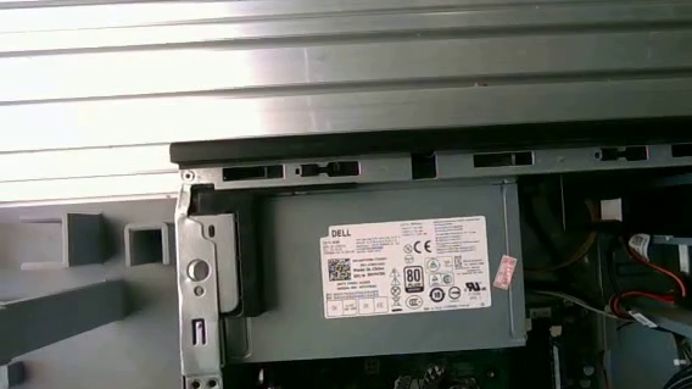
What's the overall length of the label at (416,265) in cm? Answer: 7.7 centimetres
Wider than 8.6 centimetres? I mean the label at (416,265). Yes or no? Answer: no
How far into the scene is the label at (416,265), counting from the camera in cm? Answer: 22.4 centimetres
